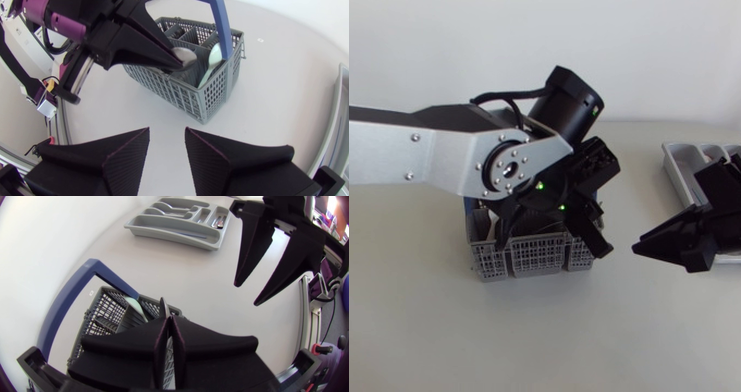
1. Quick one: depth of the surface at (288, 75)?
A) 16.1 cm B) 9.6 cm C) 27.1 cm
C
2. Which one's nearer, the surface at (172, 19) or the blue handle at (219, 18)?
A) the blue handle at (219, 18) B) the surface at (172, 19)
A
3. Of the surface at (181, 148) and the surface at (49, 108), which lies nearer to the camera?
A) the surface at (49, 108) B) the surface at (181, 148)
B
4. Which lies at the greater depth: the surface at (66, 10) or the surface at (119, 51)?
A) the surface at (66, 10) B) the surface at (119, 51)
B
